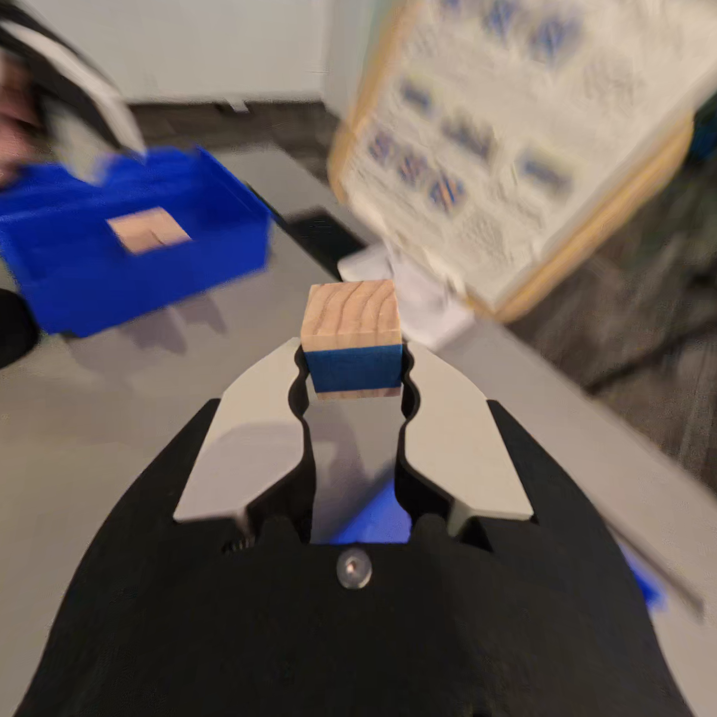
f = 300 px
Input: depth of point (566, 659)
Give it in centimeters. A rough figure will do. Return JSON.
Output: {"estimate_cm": 4}
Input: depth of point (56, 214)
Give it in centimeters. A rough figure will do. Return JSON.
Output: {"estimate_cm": 42}
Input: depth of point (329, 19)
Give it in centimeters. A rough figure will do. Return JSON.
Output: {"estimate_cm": 258}
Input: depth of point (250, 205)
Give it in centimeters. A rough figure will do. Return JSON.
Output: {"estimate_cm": 45}
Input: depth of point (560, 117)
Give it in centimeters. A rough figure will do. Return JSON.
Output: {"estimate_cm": 27}
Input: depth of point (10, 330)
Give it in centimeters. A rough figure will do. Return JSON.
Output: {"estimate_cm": 35}
